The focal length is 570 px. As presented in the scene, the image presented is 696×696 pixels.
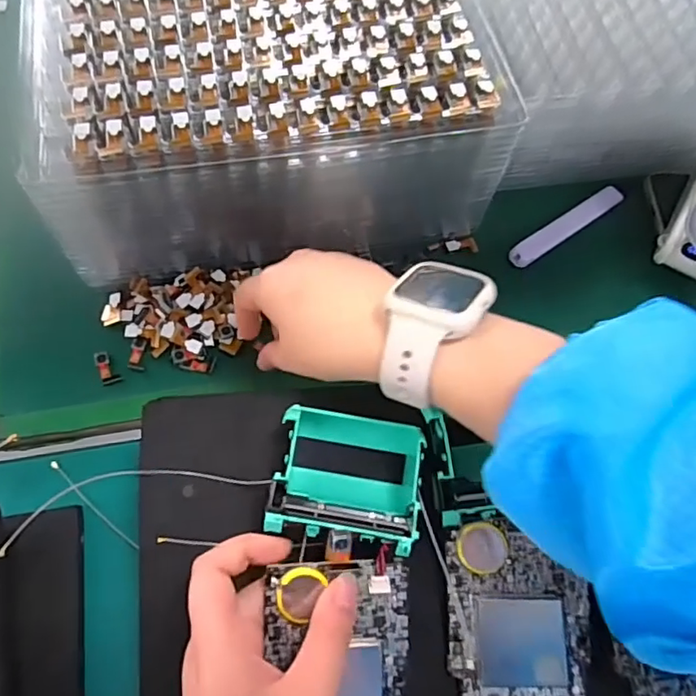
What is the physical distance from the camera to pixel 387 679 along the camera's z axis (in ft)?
0.877

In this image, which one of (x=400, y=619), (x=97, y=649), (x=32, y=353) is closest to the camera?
(x=400, y=619)

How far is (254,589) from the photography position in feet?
0.841

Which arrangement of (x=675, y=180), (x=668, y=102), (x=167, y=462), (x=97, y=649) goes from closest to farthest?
1. (x=167, y=462)
2. (x=97, y=649)
3. (x=668, y=102)
4. (x=675, y=180)

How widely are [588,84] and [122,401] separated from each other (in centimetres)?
38.0

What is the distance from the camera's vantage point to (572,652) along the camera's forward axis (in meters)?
0.281

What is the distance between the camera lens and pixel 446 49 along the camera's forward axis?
346 millimetres

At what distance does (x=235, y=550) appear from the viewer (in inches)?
10.00

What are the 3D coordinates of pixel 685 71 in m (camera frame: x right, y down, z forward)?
(0.239, -0.197, 0.422)

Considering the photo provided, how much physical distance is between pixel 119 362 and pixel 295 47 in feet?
0.738

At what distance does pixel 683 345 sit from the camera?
213 millimetres

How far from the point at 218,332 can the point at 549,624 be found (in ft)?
0.820

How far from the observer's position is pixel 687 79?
16.48 inches

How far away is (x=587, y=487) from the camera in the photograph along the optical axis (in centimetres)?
20.6

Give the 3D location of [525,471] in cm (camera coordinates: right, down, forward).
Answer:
(6.7, 4.7, 22.3)

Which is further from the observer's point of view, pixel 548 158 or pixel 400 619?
pixel 548 158

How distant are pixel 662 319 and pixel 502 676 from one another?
18.6 centimetres

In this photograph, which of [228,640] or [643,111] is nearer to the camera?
[228,640]

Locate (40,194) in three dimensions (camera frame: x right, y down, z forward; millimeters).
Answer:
(-170, -84, 301)

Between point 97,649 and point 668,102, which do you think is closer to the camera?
point 97,649

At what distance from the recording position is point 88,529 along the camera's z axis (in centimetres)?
34.4

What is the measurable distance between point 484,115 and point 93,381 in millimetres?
293

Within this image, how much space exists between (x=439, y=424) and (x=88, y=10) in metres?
0.321
